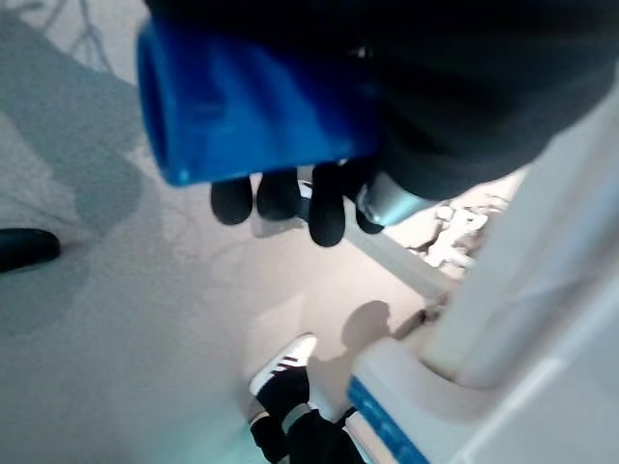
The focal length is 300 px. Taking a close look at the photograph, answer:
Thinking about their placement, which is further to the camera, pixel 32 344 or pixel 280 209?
pixel 32 344

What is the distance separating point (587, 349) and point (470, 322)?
10.8cm

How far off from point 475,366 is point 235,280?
584 mm

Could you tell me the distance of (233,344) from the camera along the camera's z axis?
0.863 meters

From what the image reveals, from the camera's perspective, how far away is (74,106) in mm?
407

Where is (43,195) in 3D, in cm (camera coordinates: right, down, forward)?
(-38.9, -7.6, 43.5)

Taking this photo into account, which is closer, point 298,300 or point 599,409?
point 599,409

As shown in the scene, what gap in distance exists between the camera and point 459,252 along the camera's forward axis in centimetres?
133.9

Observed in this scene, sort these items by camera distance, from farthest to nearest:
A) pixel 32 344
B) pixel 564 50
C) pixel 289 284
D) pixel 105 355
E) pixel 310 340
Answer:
pixel 310 340
pixel 289 284
pixel 105 355
pixel 32 344
pixel 564 50

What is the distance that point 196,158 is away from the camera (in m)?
0.064

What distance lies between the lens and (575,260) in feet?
0.631

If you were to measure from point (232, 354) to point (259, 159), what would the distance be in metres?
0.908

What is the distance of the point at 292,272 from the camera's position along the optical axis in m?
0.856

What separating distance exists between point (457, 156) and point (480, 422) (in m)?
0.234

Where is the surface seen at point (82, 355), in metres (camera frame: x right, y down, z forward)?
(-0.463, 0.212, 0.606)

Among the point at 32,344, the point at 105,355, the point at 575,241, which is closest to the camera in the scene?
the point at 575,241

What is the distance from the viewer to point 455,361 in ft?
0.985

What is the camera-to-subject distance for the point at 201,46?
0.064 meters

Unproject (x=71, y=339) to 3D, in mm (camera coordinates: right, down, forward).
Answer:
(-461, 171, 574)

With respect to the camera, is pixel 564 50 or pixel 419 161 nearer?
pixel 564 50

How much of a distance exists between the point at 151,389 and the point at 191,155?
884 mm

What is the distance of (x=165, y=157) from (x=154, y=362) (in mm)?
803

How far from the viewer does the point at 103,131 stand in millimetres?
440
